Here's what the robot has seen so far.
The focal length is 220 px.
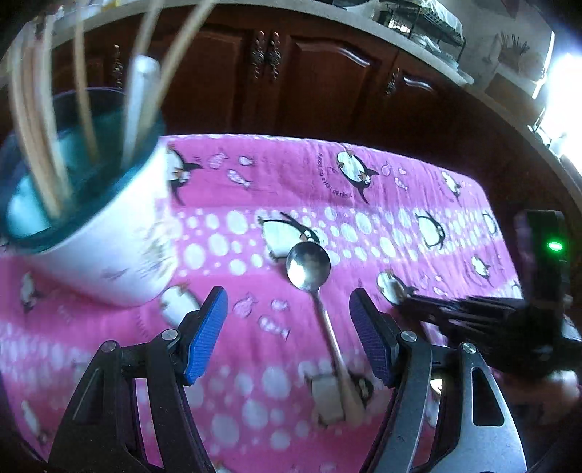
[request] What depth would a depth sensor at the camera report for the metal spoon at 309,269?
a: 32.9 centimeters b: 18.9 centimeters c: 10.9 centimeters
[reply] b
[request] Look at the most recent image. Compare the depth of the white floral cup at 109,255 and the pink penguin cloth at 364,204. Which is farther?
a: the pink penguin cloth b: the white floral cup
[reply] a
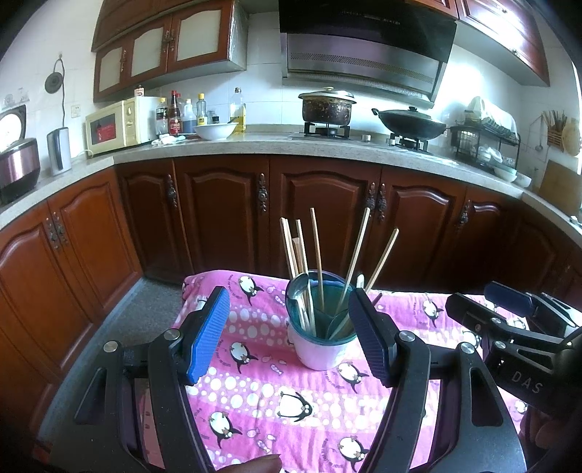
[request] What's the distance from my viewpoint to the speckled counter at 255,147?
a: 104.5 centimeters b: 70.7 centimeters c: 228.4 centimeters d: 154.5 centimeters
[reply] b
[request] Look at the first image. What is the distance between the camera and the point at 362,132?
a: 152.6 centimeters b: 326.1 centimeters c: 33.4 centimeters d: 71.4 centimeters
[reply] d
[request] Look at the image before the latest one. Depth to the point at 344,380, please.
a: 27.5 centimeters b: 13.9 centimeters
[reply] b
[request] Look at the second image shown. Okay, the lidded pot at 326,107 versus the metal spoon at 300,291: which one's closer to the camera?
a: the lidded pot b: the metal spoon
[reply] b
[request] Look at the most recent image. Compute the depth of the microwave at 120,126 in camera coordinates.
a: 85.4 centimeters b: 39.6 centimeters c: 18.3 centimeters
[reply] a
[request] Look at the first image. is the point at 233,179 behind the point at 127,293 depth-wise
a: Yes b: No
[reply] a
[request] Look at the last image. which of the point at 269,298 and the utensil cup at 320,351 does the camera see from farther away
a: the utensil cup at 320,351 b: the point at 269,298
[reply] b
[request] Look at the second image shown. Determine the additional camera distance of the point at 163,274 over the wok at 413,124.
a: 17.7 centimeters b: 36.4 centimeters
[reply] b
